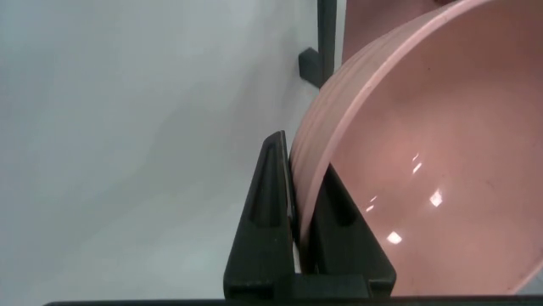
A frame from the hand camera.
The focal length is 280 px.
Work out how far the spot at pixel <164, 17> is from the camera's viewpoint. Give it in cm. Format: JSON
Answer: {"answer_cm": 11.0}
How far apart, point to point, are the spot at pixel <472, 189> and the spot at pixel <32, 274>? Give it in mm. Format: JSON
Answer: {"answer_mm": 249}
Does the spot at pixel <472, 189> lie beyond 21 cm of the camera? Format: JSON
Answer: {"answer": false}
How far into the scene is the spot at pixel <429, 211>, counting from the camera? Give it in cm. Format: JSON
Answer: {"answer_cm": 15.2}
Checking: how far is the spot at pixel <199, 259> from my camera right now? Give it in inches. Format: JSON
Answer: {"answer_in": 11.5}
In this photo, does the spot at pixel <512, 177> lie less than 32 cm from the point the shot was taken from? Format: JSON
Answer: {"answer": true}
